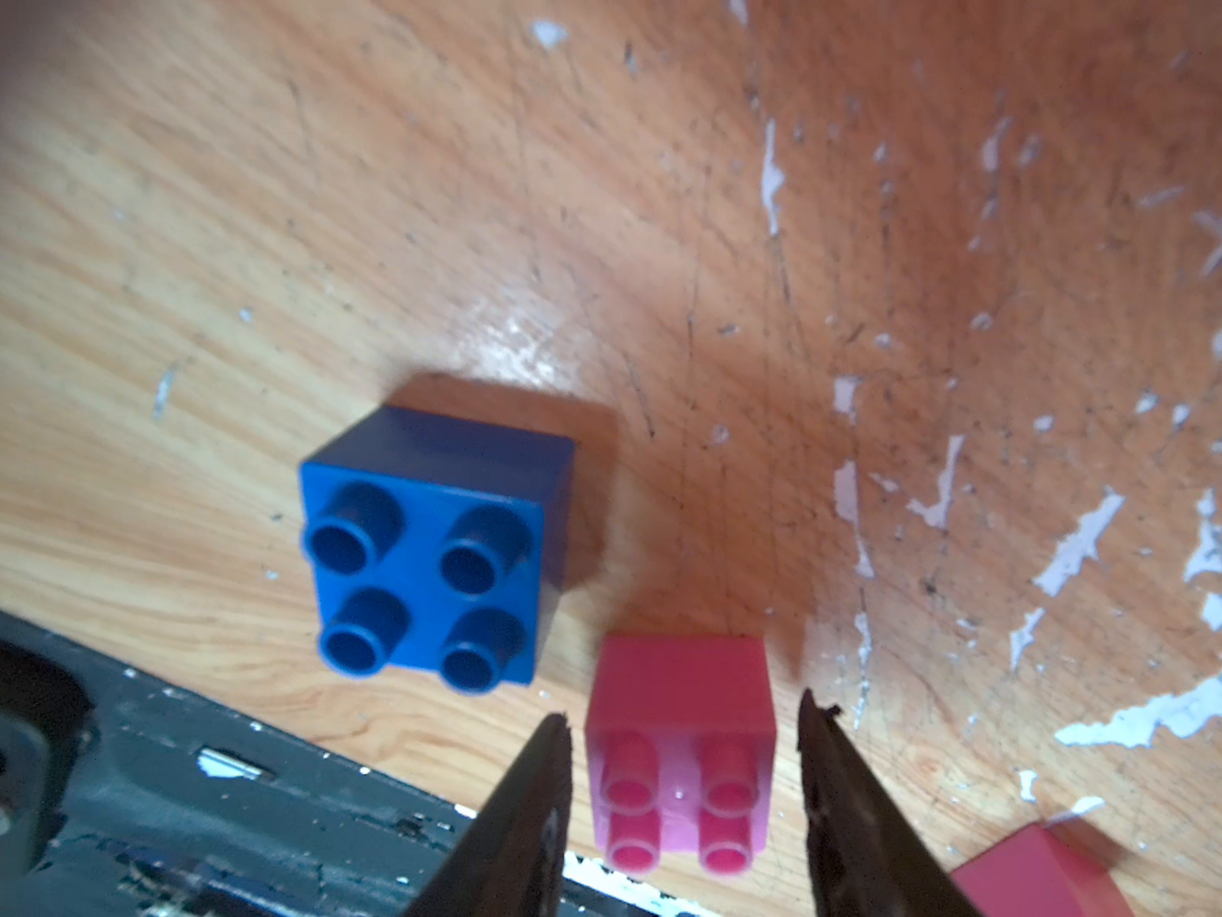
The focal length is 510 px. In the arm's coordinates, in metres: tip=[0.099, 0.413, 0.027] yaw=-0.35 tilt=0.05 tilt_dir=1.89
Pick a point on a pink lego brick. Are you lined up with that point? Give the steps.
Pink lego brick: at (683, 724)
Going straight down, the gripper lands at: (690, 741)
Offset right in the image ≈ -0.001 m
Offset up in the image ≈ 0.015 m
Image right, in the arm's axes = (cos(yaw), sin(yaw)) = (cos(-0.35), sin(-0.35)) = (0.939, -0.343)
Image up, in the arm's axes = (-sin(yaw), cos(yaw)) = (0.343, 0.939)
Move = offset right × image right + offset up × image up = -0.001 × (0.939, -0.343) + 0.015 × (0.343, 0.939) = (0.004, 0.014) m
Target = tip + move = (0.099, 0.413) + (0.004, 0.014) = (0.103, 0.427) m
Distance to move = √(0.004² + 0.014²) = 0.015 m
Lined up (within 0.02 m)? 0.015 < 0.02, so yes
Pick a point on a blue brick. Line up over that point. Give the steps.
Blue brick: at (434, 498)
Going straight down, the gripper lands at: (690, 741)
Offset right in the image ≈ -0.034 m
Offset up in the image ≈ 0.052 m
Image right, in the arm's axes = (cos(yaw), sin(yaw)) = (cos(-0.35), sin(-0.35)) = (0.939, -0.343)
Image up, in the arm's axes = (-sin(yaw), cos(yaw)) = (0.343, 0.939)
Move = offset right × image right + offset up × image up = -0.034 × (0.939, -0.343) + 0.052 × (0.343, 0.939) = (-0.014, 0.060) m
Target = tip + move = (0.099, 0.413) + (-0.014, 0.060) = (0.085, 0.473) m
Distance to move = √((-0.014)² + 0.060²) = 0.062 m
Lined up before the move (within 0.02 m)? 0.062 ≥ 0.02, so no
